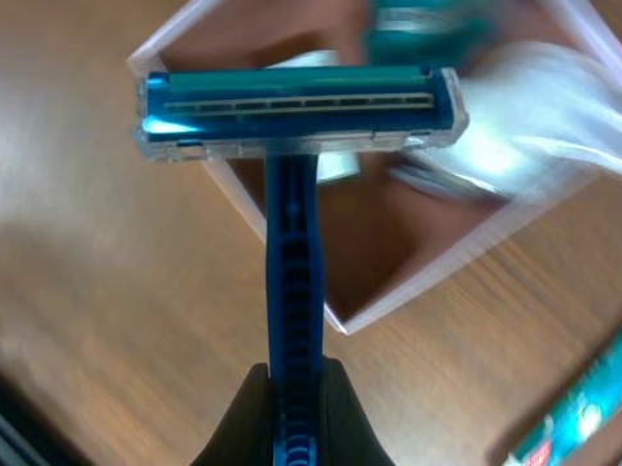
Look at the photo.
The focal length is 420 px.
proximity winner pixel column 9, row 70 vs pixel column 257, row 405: pixel column 257, row 405
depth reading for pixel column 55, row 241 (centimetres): 33
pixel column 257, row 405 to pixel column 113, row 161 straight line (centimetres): 31
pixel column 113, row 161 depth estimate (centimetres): 33
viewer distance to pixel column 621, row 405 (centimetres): 30
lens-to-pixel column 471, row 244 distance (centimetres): 31
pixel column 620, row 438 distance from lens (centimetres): 30
